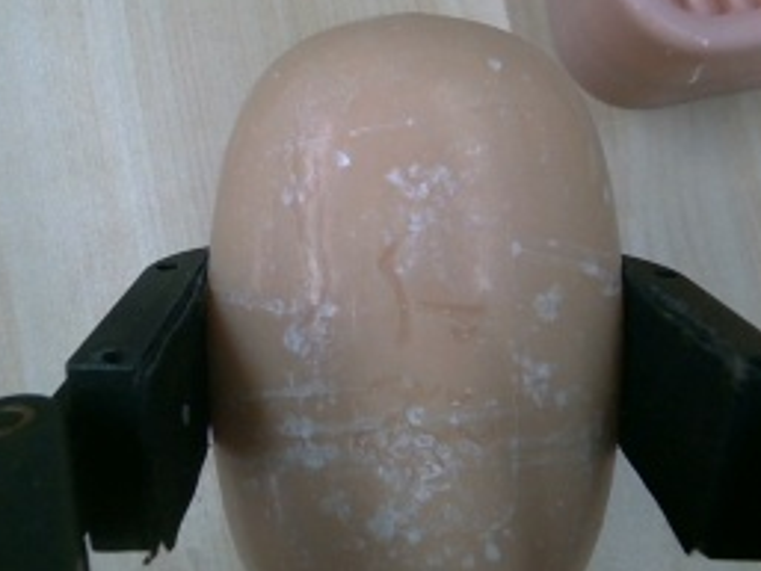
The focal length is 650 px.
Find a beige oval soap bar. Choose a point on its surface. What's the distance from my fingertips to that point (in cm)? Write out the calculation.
Where the fingertips would meet: pixel (393, 282), depth ≈ 11.2 cm
Beige oval soap bar: pixel (416, 315), depth ≈ 7.2 cm
Ahead = object depth − fingertip depth = 7.2 − 11.2 = -4.0 cm
Right of the fingertips ≈ -0.1 cm
Down from the fingertips ≈ 0.1 cm
Straight-line distance = √(ahead² + right² + down²) = √((-4.0)² + (-0.1)² + 0.1²) = 4.0 cm
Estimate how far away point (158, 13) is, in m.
0.161
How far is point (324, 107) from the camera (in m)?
0.076
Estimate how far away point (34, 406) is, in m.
0.065
